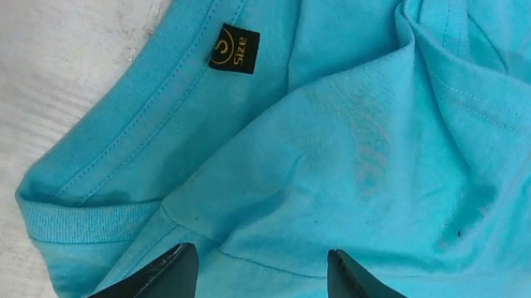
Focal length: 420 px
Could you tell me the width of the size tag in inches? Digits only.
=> 0.6
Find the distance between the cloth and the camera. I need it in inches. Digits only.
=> 7.0
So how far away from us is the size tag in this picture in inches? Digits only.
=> 6.2
